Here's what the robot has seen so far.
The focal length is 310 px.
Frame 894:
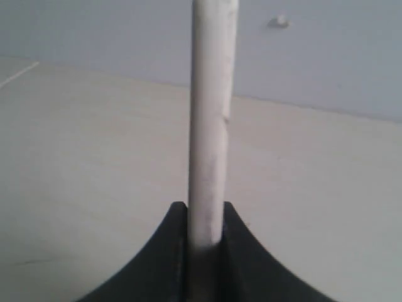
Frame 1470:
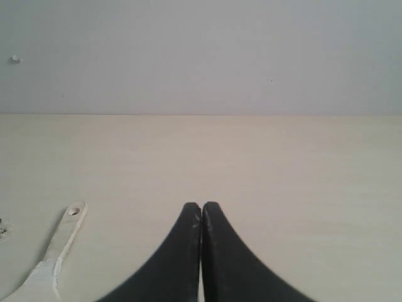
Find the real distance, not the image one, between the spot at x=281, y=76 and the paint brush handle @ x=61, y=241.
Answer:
498 mm.
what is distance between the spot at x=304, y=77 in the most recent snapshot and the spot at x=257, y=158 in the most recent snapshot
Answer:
223 mm.
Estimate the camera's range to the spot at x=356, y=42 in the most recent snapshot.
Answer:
599 mm.
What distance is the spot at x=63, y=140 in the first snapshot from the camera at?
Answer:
471 mm.
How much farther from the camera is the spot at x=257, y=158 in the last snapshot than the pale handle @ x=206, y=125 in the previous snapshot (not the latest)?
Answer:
461 mm.
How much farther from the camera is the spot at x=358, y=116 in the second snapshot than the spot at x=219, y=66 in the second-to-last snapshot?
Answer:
615 mm.
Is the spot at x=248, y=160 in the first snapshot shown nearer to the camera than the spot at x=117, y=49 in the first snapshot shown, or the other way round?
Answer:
The spot at x=248, y=160 in the first snapshot shown.
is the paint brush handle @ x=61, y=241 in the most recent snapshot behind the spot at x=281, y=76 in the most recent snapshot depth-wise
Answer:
No.
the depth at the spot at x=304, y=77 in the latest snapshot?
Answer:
642 mm.
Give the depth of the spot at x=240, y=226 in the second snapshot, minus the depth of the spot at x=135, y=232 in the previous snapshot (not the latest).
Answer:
60 mm.
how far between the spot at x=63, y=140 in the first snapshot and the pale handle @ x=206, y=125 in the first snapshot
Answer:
445 mm.
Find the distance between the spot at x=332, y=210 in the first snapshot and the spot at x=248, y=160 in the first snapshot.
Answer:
116 mm.
